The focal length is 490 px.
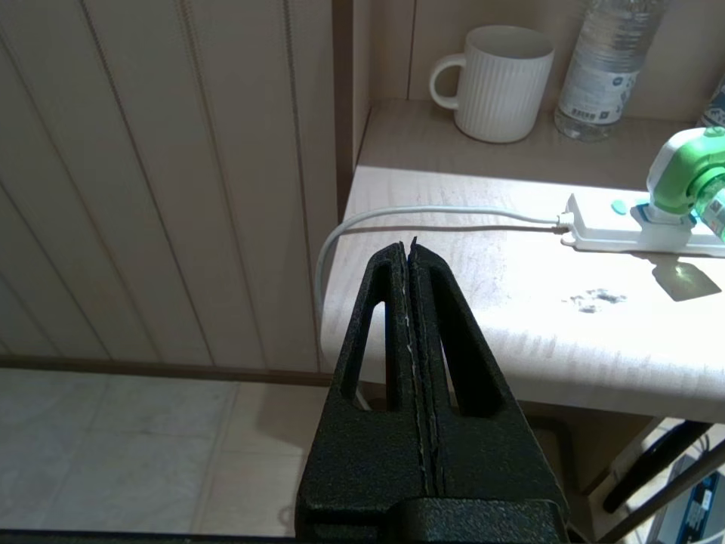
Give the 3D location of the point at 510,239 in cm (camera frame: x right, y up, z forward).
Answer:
(13.1, 2.9, 43.5)

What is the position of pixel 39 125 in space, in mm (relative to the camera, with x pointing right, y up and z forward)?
(-475, 215, 720)

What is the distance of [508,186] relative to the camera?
1.603 ft

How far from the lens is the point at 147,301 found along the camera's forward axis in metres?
0.99

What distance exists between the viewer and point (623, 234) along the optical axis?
1.343 feet

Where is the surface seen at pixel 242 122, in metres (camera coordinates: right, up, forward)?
(-0.167, 0.208, 0.682)

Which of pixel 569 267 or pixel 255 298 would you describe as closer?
pixel 569 267

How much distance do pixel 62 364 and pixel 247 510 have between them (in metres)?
0.61

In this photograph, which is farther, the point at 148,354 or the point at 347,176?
the point at 148,354

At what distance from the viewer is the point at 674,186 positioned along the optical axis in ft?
1.22

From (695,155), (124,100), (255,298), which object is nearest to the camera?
(695,155)

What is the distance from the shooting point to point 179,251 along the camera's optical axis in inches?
34.61

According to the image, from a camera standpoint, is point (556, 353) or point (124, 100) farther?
point (124, 100)

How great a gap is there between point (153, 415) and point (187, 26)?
0.84 meters

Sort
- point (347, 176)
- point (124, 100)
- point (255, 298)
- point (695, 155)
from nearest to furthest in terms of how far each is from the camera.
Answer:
point (695, 155) → point (347, 176) → point (124, 100) → point (255, 298)

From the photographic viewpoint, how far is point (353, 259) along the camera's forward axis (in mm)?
412

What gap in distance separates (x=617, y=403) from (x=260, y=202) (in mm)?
579

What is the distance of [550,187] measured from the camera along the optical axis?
1.604 ft

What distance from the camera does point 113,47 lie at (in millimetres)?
626

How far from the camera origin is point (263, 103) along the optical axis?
658mm

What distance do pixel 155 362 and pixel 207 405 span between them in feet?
0.55

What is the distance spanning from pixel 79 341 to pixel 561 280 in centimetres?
111.4

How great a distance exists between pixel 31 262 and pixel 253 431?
55.9cm
